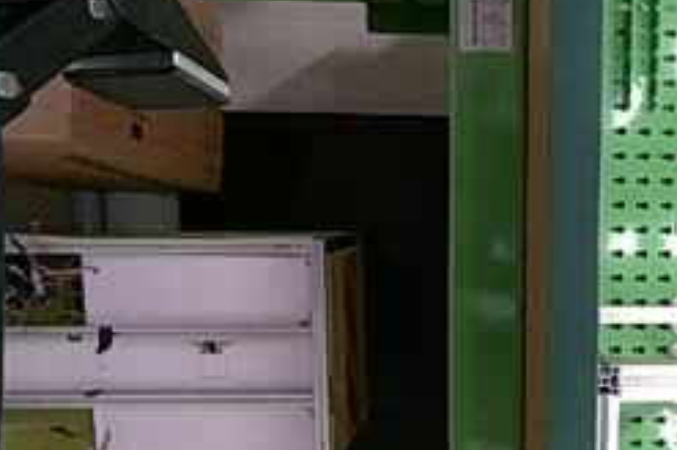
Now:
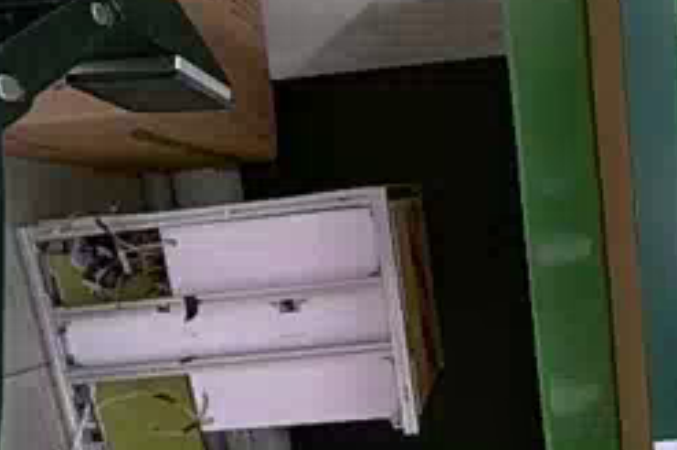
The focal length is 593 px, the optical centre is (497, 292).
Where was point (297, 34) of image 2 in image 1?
[252, 72]
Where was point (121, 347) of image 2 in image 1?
[21, 373]
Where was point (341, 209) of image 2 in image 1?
[277, 256]
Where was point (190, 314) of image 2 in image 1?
[103, 345]
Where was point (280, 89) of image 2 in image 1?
[229, 123]
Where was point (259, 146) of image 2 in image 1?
[203, 179]
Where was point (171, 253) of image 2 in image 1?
[90, 281]
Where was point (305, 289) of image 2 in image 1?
[230, 332]
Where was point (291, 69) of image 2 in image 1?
[245, 104]
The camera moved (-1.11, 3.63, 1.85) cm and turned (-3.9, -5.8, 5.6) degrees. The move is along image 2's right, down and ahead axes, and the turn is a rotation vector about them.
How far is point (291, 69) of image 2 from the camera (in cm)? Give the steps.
Match in image 1: (245, 104)
Lens distortion: small
Without the rotation = (245, 104) rotated by (3.9, 5.8, -5.6) degrees = (290, 89)
Parallax in y = 89 - 69 = 20 px
Pixels from centre = 89 - 292 = -203 px
Depth = (focal length * move down - pixels from centre * move ahead) / parallax = (593 * 3.63 - (-203) * 1.85) / 20 = (2152.59 - (-375.55)) / 20 = 2528.14 / 20 = 126.4 cm
